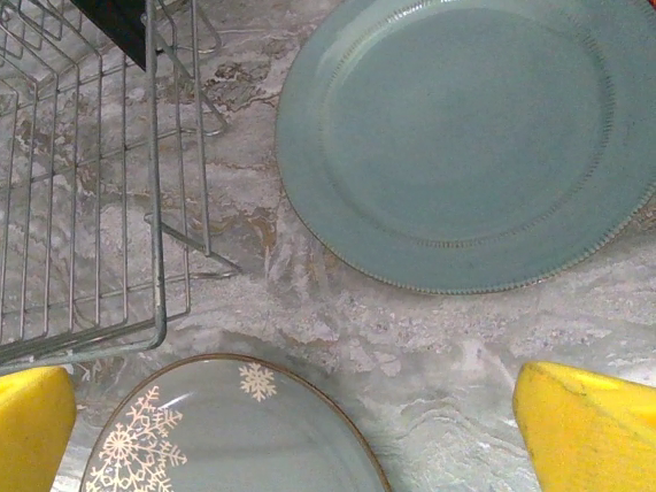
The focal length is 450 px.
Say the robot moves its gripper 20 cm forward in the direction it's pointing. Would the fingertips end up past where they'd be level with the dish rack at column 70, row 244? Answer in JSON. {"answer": false}
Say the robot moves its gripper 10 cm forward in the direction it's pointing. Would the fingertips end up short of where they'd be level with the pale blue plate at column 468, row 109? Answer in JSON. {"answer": true}
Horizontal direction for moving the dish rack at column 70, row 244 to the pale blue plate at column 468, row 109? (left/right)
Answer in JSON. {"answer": "right"}
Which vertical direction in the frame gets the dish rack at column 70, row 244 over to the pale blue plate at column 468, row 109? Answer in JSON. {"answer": "up"}
